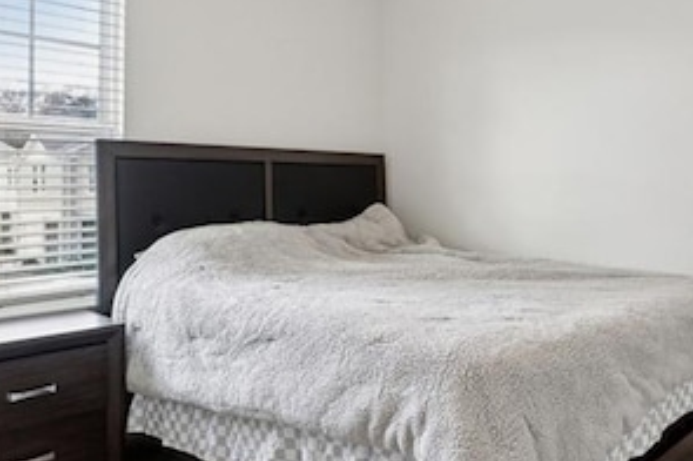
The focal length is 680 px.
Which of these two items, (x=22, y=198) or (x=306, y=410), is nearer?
(x=306, y=410)

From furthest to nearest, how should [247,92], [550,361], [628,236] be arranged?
1. [247,92]
2. [628,236]
3. [550,361]

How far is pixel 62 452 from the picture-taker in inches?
96.5

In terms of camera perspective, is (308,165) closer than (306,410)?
No

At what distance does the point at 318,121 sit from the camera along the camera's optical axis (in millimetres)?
3672

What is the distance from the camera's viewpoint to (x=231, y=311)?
218 cm

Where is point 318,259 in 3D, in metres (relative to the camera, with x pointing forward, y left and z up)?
(2.90, 0.10, -0.12)

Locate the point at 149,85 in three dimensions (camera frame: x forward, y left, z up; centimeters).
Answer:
(306, 82, 62)

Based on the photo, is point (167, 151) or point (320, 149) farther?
point (320, 149)

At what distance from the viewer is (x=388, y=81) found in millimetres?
3911

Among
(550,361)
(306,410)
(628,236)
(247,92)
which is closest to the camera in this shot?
(550,361)

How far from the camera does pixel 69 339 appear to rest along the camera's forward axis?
245cm

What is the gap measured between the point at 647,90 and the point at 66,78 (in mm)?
2362

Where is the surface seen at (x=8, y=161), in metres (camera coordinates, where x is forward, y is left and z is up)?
(2.75, 1.22, 0.27)

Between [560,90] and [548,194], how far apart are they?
0.49 meters

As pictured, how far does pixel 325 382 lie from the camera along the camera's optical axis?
1738mm

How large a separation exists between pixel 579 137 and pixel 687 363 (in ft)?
4.42

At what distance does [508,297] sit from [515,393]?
808 millimetres

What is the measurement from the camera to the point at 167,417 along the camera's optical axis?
246cm

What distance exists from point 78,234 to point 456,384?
2.02 metres

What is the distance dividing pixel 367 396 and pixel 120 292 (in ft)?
4.80

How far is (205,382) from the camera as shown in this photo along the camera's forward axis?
2.18 meters

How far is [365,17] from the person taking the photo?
3.88 metres
